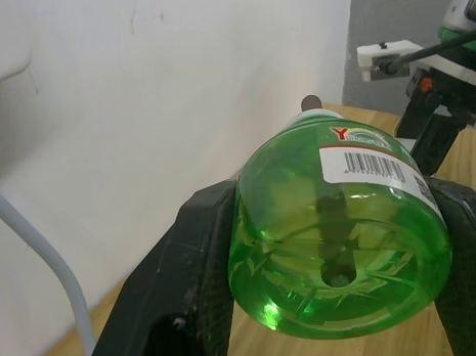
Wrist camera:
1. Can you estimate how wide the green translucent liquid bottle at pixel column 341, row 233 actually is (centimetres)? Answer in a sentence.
A gripper closing on the green translucent liquid bottle at pixel column 341, row 233 needs an opening of about 4.1 centimetres.
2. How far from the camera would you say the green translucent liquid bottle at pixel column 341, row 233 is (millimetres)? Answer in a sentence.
The range from the camera to the green translucent liquid bottle at pixel column 341, row 233 is 71 millimetres.
